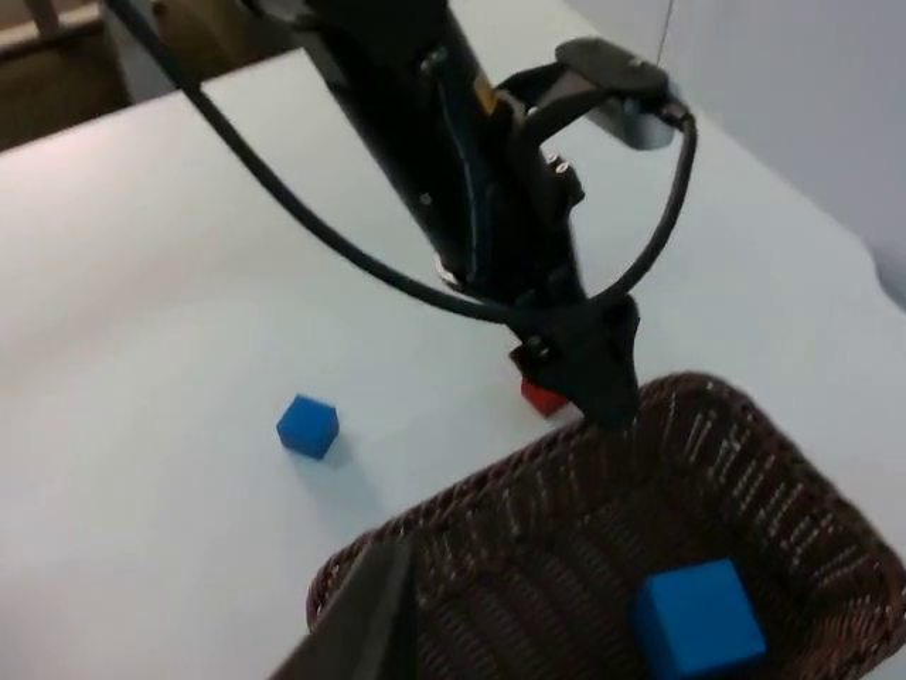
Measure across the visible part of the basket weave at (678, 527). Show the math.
True size: about 27.4 cm
Edges: (381, 527), (871, 527)
Size in the image = 871 - 381 = 490 px
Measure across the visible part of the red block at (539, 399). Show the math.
True size: about 3.1 cm
Edges: (521, 391), (560, 409)
Size in the image = sqrt((560 - 521)^2 + (409 - 391)^2) = 43 px
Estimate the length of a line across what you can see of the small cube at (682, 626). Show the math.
True size: about 6.7 cm
Edges: (638, 642), (750, 604)
Size in the image = sqrt((750 - 638)^2 + (642 - 604)^2) = 118 px
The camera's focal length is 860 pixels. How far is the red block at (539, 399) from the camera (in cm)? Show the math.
Distance = focal length * true size / size in the image = 860 * 3.1 / 43 = 62.0 cm
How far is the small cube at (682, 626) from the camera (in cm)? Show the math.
Distance = focal length * true size / size in the image = 860 * 6.7 / 118 = 48.8 cm
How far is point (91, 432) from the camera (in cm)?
59.0
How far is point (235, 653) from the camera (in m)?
0.504
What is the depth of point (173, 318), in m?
0.651
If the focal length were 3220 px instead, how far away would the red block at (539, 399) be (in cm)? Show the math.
Distance = focal length * true size / size in the image = 3220 * 3.1 / 43 = 232.1 cm
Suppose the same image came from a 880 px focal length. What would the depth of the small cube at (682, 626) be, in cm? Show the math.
Distance = focal length * true size / size in the image = 880 * 6.7 / 118 = 50.0 cm
